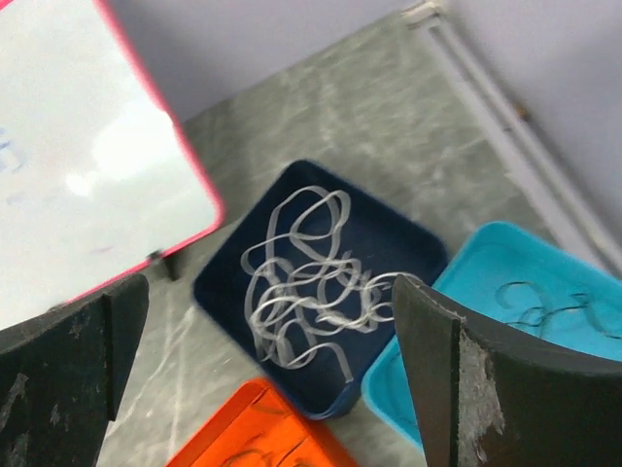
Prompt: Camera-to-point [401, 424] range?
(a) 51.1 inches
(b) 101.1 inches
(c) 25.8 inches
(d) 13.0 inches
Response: d

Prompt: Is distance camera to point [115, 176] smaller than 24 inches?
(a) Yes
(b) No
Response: a

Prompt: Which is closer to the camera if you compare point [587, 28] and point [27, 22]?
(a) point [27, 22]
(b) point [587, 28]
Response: b

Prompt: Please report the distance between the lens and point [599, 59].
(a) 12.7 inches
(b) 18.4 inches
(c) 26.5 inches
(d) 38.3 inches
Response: a

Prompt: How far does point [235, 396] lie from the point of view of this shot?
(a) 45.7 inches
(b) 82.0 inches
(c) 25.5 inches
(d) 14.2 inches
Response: d

